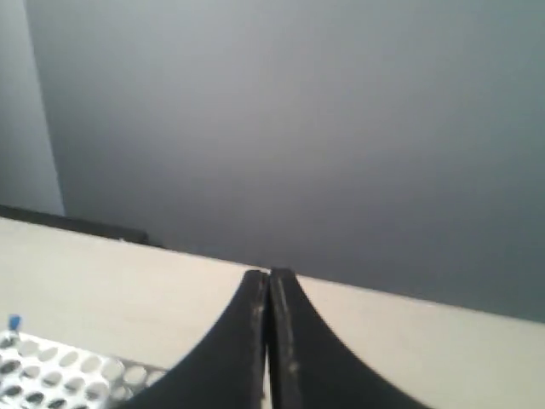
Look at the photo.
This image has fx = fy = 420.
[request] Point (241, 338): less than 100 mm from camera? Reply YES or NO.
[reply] YES
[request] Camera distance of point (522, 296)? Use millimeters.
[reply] around 862 mm
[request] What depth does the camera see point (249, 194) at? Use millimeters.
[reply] around 1004 mm
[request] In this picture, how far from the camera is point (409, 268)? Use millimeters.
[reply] around 931 mm
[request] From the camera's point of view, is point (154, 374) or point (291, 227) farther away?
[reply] point (291, 227)
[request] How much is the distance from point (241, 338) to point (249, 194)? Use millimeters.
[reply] around 925 mm
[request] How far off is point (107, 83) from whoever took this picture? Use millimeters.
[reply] around 1033 mm
